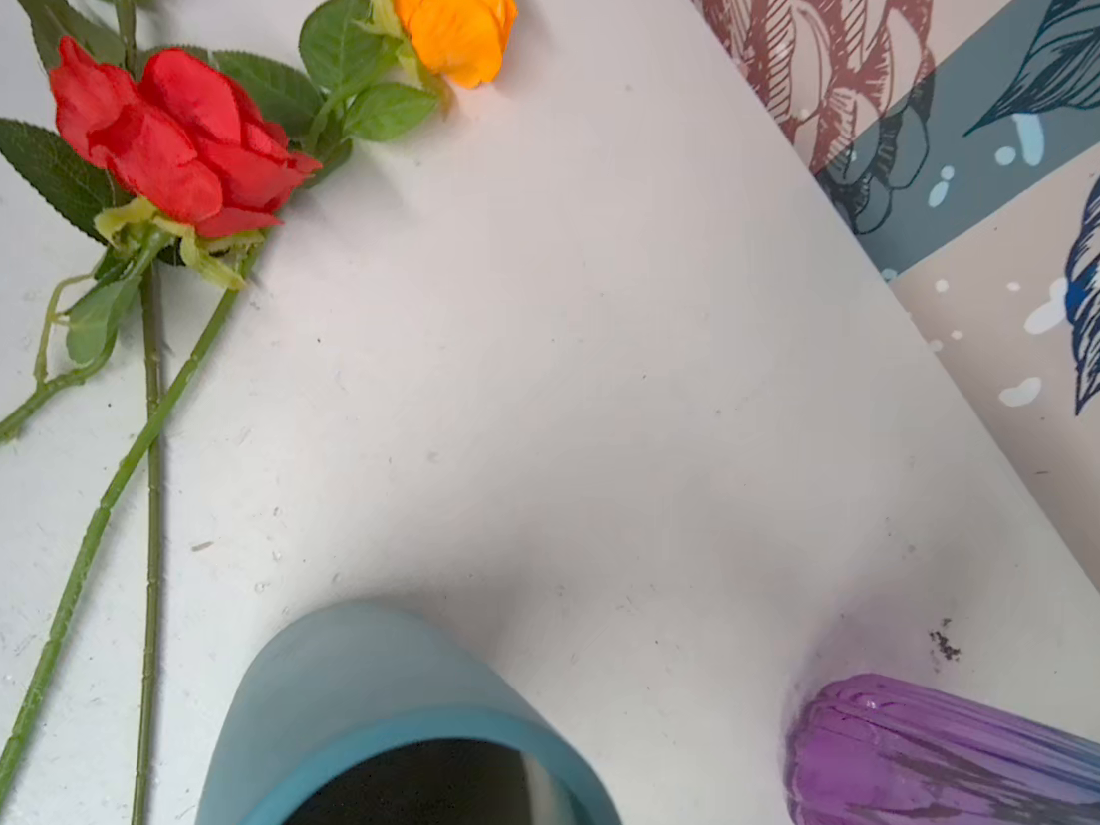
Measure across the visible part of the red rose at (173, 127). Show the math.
Real span ~ 5.2 cm
Edge pixels: (130, 191), (214, 69)
Apparent span = sqrt((214 - 130)**2 + (191 - 69)**2) = 148 px
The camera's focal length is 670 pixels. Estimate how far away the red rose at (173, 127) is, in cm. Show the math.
Depth = focal length * real span / apparent span = 670 * 5.2 / 148 = 23.5 cm
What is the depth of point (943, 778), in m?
0.30
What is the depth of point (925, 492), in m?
0.45
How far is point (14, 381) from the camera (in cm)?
27.2
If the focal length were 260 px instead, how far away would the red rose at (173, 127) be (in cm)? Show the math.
Depth = focal length * real span / apparent span = 260 * 5.2 / 148 = 9.1 cm
